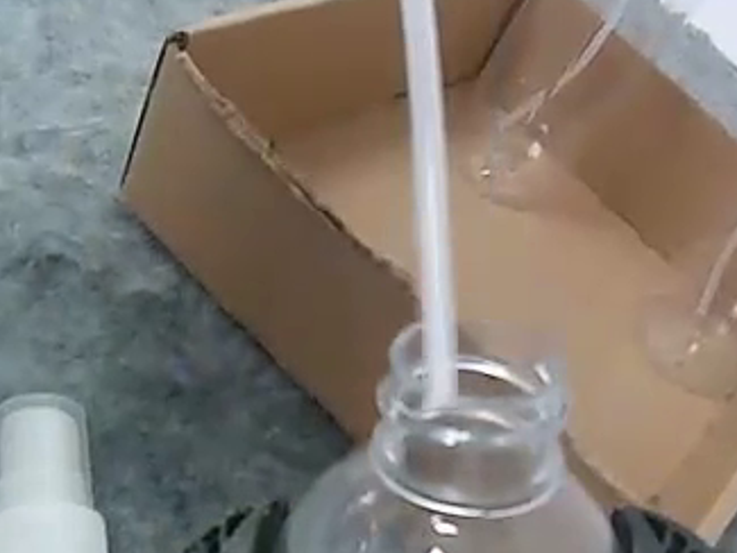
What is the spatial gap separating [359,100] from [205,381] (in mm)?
130

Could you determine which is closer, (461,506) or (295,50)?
(461,506)

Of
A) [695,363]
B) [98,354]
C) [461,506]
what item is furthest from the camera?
[695,363]

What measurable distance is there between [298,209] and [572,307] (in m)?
0.130

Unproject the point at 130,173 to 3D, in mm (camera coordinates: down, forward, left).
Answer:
(-27, 276, 61)

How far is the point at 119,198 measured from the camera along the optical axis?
0.282 metres

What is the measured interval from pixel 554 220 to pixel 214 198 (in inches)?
5.76

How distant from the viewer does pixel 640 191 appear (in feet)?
1.186

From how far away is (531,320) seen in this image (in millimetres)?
326

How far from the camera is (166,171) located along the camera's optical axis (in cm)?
26.4

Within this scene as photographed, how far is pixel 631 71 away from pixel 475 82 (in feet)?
0.218

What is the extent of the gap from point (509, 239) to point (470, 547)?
0.244 meters

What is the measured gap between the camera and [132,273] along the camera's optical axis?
0.270 m

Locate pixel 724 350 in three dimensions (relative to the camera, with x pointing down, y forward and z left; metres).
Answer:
(0.025, 0.338, -0.121)

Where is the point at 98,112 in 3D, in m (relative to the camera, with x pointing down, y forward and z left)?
(-0.045, 0.297, 0.074)

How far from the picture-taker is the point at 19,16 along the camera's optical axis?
1.001 feet

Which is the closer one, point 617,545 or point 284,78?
point 617,545

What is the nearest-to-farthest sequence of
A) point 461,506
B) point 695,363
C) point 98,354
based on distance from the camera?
point 461,506 < point 98,354 < point 695,363

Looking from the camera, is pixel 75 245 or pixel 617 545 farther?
pixel 75 245

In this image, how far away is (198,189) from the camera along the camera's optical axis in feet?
0.849

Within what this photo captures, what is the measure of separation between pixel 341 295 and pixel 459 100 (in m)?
0.154

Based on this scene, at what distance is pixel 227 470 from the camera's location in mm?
244

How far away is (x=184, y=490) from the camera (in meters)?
0.236
